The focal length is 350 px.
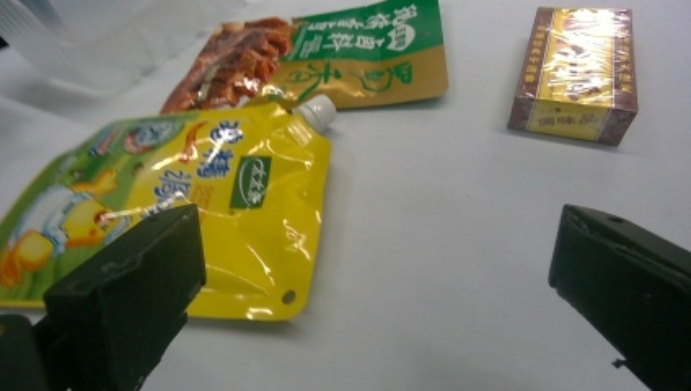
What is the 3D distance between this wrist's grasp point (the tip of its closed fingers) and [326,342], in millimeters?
70

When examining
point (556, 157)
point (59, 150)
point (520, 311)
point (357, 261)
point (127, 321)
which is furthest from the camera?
point (59, 150)

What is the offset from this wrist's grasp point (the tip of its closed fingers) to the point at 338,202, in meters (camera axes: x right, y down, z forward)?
(-0.012, -0.005, 0.089)

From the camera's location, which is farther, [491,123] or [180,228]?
[491,123]

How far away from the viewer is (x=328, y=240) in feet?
0.611

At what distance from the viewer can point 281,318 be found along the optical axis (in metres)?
0.155

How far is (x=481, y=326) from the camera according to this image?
0.148m

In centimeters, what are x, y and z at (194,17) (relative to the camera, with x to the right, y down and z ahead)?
(-15.5, -18.7, 36.6)

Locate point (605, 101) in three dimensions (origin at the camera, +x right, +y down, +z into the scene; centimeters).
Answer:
(14.2, -5.1, 19.0)

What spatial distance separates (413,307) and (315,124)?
0.127 meters

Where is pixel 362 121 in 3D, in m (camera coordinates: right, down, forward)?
(0.013, -0.052, 0.244)

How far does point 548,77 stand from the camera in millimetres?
210

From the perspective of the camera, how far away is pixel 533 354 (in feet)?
0.457

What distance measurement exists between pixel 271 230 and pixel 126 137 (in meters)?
0.135

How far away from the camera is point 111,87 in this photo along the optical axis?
1.049ft

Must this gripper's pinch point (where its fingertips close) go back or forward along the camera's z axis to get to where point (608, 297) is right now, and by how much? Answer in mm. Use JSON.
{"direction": "back", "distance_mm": 40}

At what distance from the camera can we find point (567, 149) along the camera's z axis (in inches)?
8.05

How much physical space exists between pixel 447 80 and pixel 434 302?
15.9 centimetres

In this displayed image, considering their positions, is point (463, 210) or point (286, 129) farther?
point (286, 129)

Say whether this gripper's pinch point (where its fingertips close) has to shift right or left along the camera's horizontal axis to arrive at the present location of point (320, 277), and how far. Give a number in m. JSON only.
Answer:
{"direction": "left", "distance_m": 0.021}

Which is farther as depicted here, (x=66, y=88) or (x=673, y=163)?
(x=66, y=88)

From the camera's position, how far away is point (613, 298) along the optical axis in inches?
2.80

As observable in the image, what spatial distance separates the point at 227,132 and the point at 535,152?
7.32 inches

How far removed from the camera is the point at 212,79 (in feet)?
0.973

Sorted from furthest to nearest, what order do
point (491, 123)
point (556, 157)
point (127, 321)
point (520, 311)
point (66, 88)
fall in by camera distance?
point (66, 88), point (491, 123), point (556, 157), point (520, 311), point (127, 321)

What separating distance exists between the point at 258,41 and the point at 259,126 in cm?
14.7

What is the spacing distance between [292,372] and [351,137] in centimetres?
14.6
